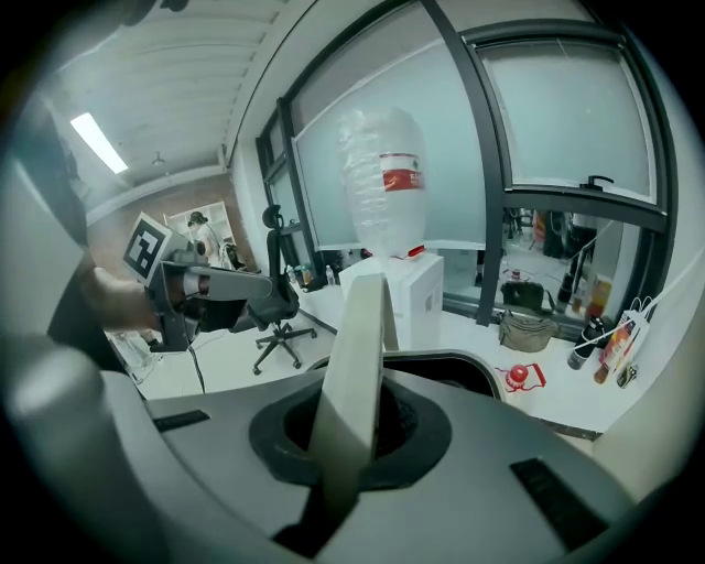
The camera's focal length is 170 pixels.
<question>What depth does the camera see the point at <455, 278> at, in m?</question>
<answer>0.987 m.</answer>
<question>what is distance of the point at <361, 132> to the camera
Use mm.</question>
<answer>343 mm.</answer>
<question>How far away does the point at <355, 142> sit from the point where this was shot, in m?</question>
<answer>0.365 m.</answer>
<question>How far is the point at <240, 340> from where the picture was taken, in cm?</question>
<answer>169.5 cm.</answer>
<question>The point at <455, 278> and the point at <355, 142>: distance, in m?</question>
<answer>0.962 m.</answer>
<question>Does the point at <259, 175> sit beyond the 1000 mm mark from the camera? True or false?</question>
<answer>True.</answer>
